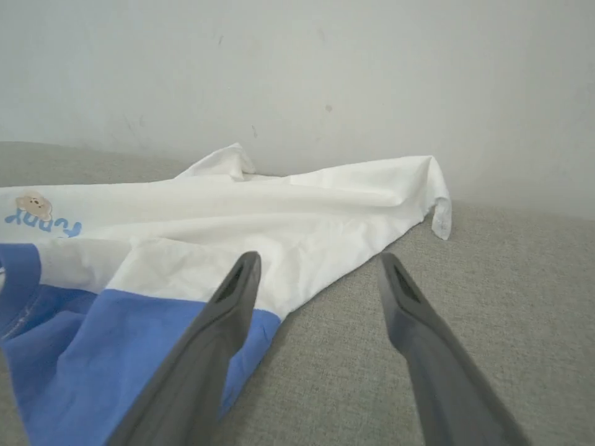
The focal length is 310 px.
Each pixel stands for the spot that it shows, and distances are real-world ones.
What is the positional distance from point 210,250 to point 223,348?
159mm

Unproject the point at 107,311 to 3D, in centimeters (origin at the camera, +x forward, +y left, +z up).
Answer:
(17.6, 10.6, -5.0)

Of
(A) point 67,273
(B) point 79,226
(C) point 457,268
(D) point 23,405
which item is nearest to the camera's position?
(D) point 23,405

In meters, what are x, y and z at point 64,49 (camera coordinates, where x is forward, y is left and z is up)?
(0.530, 0.398, 0.297)

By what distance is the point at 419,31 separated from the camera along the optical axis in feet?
1.093

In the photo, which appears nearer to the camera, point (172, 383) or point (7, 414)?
point (172, 383)

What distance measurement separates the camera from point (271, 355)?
180 millimetres

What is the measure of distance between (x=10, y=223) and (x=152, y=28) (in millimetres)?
341

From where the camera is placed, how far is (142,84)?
51.9cm

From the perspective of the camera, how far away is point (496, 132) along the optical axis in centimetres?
37.0

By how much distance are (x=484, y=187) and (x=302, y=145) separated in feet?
0.915

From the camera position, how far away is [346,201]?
0.276 m

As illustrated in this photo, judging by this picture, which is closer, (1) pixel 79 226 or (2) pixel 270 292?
(2) pixel 270 292

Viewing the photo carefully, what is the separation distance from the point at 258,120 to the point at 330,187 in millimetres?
250

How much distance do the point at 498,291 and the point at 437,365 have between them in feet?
0.614

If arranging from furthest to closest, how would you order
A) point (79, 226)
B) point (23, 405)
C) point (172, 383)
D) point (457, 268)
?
point (79, 226), point (457, 268), point (23, 405), point (172, 383)

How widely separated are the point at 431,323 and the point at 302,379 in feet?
0.376

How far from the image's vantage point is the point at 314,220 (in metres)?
0.270

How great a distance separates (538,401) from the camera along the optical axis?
153 millimetres

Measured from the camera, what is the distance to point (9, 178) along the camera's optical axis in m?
0.379

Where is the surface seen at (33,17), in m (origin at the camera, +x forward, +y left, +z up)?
(0.510, 0.441, 0.343)

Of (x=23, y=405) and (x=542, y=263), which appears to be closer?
(x=23, y=405)

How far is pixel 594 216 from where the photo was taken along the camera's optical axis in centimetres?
38.8
